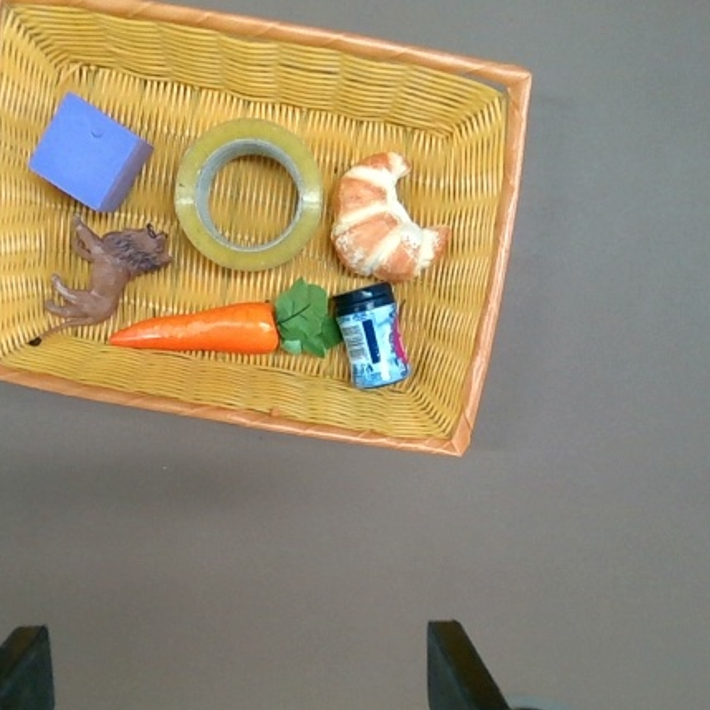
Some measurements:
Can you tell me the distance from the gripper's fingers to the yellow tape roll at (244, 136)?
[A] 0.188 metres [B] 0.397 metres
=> [B] 0.397 metres
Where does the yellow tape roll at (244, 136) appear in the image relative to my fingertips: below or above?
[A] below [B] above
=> [B] above
